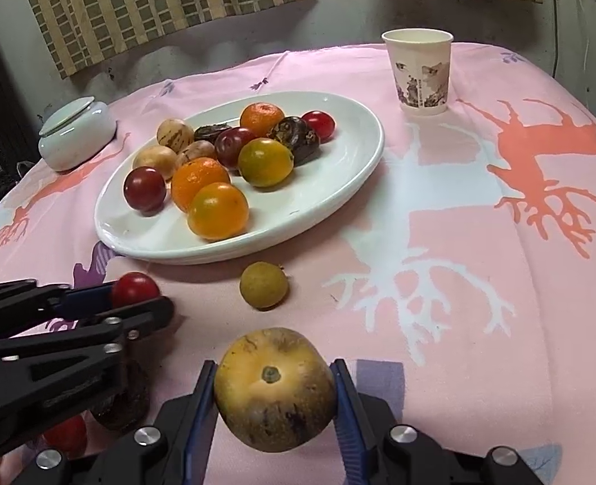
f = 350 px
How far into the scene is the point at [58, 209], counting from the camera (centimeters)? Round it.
Maybe 36 centimetres.
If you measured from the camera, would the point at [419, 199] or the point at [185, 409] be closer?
The point at [185, 409], it seems.
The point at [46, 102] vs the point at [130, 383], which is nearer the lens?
That would be the point at [130, 383].
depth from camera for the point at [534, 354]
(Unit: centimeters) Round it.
Estimated at 14 centimetres.
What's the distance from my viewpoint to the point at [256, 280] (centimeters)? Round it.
Looks like 19 centimetres.
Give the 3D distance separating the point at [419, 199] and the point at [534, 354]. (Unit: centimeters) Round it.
Roughly 13 centimetres in a straight line.
